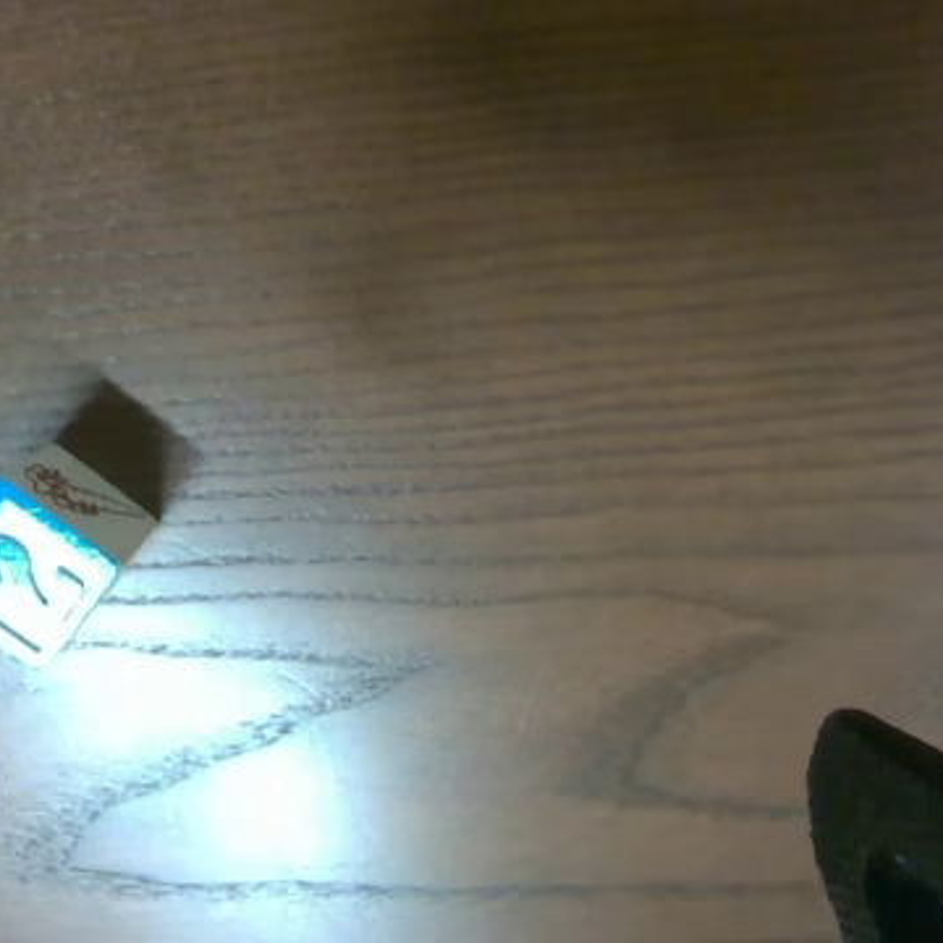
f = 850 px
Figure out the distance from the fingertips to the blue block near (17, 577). Roughly 0.096 meters.
